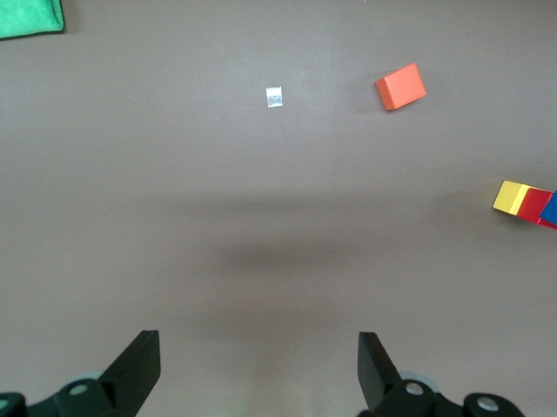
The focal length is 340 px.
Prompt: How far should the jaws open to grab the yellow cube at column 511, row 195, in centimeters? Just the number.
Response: 4.3

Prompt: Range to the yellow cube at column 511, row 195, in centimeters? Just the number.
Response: 54.1

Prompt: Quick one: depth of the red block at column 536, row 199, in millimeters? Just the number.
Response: 496

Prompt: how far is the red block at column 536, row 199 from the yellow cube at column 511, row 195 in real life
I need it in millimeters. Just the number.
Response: 46

